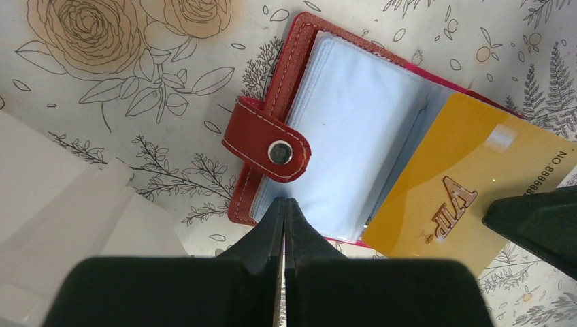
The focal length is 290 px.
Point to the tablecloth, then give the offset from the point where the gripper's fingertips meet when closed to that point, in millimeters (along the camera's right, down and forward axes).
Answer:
(136, 88), offset (-62, -51, -28)

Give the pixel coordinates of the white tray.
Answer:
[61,212]

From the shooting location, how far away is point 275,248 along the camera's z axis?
84 millimetres

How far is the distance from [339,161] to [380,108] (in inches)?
1.27

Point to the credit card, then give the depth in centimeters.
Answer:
(463, 184), 13.0 centimeters

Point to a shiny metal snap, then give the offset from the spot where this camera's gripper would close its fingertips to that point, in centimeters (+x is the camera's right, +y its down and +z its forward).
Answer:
[279,152], offset (-0.2, -2.4, -3.4)

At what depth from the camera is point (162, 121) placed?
128 millimetres

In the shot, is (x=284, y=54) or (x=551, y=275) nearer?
(x=284, y=54)

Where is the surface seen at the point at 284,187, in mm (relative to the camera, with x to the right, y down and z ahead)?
(-3, 10, 145)

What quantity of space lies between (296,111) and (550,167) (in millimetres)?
109

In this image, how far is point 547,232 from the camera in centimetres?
11.7

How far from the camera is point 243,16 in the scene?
0.122m

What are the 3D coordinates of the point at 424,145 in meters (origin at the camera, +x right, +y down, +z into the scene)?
(0.061, -0.010, 0.131)

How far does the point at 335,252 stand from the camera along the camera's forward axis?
80mm

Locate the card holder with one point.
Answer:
(353, 129)

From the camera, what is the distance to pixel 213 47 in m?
0.123

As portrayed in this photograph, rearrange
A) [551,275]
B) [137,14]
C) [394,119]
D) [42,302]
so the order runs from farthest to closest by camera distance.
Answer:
1. [551,275]
2. [394,119]
3. [137,14]
4. [42,302]

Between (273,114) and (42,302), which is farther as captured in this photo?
(273,114)

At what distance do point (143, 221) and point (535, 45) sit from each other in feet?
0.725

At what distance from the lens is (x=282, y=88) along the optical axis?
132mm

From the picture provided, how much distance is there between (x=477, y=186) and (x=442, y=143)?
2.5 centimetres

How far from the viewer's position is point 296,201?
14.9cm
